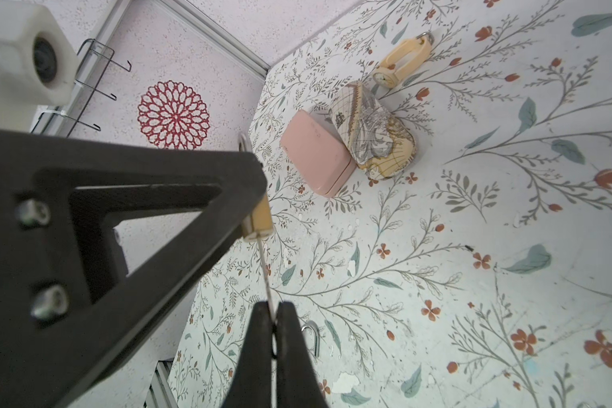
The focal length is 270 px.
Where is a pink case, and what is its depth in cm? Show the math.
Location: (321, 157)
Edges: (299, 173), (332, 135)
Size in pixels = √((332 - 299)² + (173 - 135)²) = 50 px
Actual size ≈ 6.8 cm
Distance = focal length · actual size / size in pixels = 270 · 6.8 / 50 = 36.7 cm
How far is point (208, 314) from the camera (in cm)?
49.5
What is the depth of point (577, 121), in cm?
19.1
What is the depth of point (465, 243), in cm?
21.7
